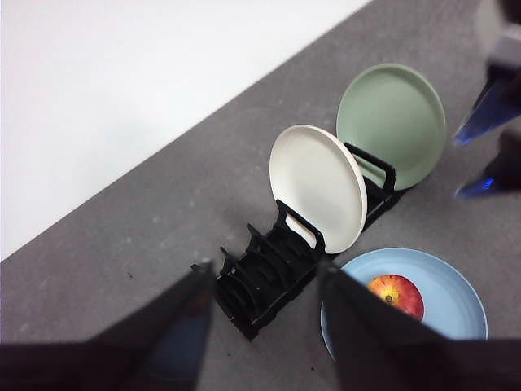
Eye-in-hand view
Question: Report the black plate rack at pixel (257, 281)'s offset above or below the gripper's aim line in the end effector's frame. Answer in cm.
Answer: down: 25.1 cm

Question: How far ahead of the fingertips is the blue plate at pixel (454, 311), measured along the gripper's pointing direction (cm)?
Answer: approx. 27.4 cm

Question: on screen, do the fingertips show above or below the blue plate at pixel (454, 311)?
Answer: above

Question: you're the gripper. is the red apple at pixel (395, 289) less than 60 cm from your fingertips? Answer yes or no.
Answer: yes

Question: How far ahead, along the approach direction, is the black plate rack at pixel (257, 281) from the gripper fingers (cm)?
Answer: approx. 37.2 cm

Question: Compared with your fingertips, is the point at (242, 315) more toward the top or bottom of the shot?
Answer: bottom

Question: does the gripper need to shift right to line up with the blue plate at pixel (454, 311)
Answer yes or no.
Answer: yes

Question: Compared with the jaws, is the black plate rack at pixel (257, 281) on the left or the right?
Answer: left

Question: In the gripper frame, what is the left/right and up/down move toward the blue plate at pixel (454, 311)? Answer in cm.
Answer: right: 23.8 cm, down: 23.0 cm

